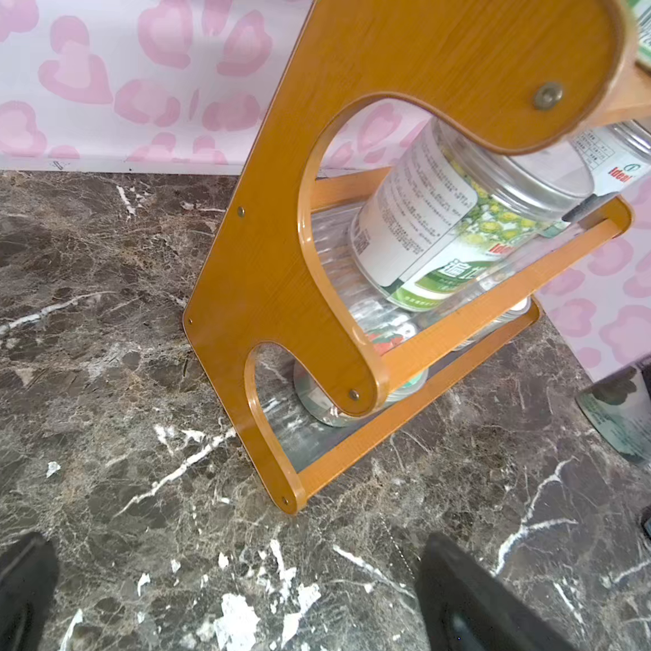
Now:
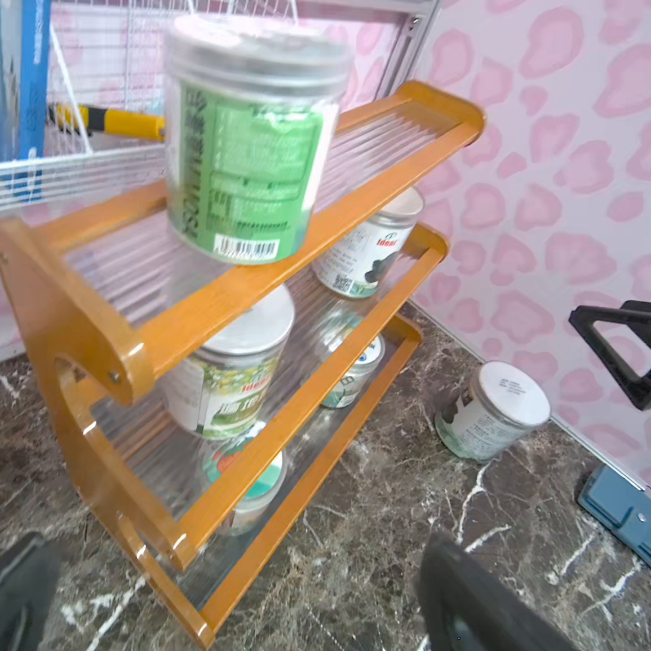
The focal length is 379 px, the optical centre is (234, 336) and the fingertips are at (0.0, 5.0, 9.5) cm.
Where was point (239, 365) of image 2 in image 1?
[527, 209]
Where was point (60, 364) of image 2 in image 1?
[336, 125]
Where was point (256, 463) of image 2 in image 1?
[432, 350]
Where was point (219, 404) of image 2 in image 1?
[450, 258]
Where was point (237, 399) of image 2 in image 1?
[473, 259]
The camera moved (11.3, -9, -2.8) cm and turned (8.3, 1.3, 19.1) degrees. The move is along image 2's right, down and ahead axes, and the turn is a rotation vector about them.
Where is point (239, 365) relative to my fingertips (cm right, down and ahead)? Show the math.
Same point in image 1: (527, 209)
Lens distortion: small
With the camera's turn undone = (527, 209) rotated by (-8.3, -1.3, -19.1) degrees = (454, 188)
Shift in x = 454 - 239 = 215 px
Pixels from centre = 454 - 234 = 220 px
Depth = (focal length * move right - pixels from centre * move ahead) / shift = (379 * 11.3 - 220 * (-2.8)) / 215 = (4282.7 - (-616)) / 215 = 4898.7 / 215 = 22.8 cm
Right of the camera = (x - centre x) * depth / focal length = (239 - 234) * 22.8 / 379 = 0.3 cm
Down from the camera = (y - centre y) * depth / focal length = (365 - 336) * 22.8 / 379 = 1.7 cm
Offset = (right, down, depth) - fingertips = (0.3, 1.7, 22.8) - (0.0, 5.0, 9.5) = (0.3, -3.3, 13.3) cm
Is that point where the fingertips would close? no
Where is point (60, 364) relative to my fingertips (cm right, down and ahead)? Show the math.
Same point in image 1: (336, 125)
Lens distortion: small
With the camera's turn undone = (336, 125) rotated by (-8.3, -1.3, -19.1) degrees = (260, 174)
Shift in x = 260 - 60 = 200 px
Pixels from centre = 260 - 234 = 26 px
Depth = (focal length * move right - pixels from centre * move ahead) / shift = (379 * 11.3 - 26 * (-2.8)) / 200 = (4282.7 - (-72.8)) / 200 = 4355.5 / 200 = 21.8 cm
Right of the camera = (x - centre x) * depth / focal length = (60 - 234) * 21.8 / 379 = -10.0 cm
Down from the camera = (y - centre y) * depth / focal length = (364 - 336) * 21.8 / 379 = 1.6 cm
Offset = (right, down, depth) - fingertips = (-10.0, 1.6, 21.8) - (0.0, 5.0, 9.5) = (-10.0, -3.4, 12.3) cm
Is that point where the fingertips would close? no
